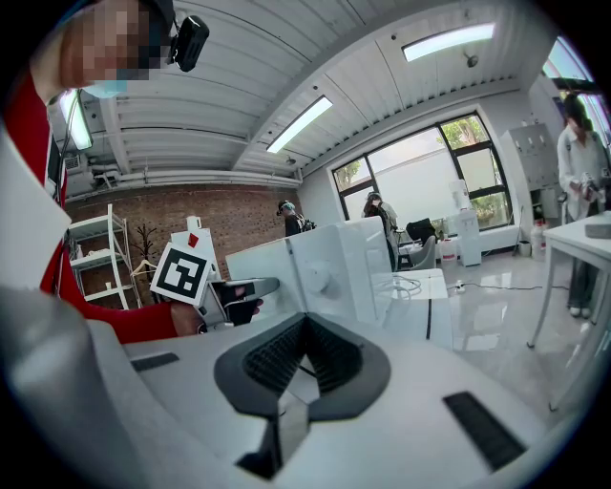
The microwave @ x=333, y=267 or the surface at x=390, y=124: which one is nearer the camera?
the microwave @ x=333, y=267
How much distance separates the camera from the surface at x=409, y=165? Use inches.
roughly 89.4 in
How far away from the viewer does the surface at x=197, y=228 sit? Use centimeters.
roughly 171.2 cm
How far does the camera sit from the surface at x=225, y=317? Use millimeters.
roughly 162 mm
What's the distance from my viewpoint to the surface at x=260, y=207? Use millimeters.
roughly 3014 mm
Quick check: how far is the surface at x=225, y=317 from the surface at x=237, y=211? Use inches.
roughly 113.8 in
